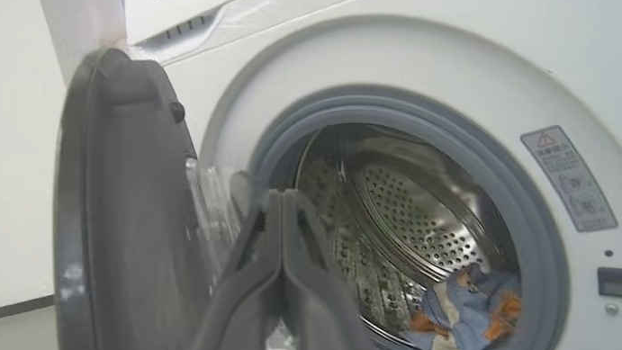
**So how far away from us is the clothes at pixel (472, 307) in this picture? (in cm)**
51.8cm

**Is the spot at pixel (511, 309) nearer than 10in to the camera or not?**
No

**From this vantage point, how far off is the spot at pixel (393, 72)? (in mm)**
363mm

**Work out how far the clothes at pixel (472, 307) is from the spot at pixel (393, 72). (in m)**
0.298m

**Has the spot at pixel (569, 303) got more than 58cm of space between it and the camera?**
No

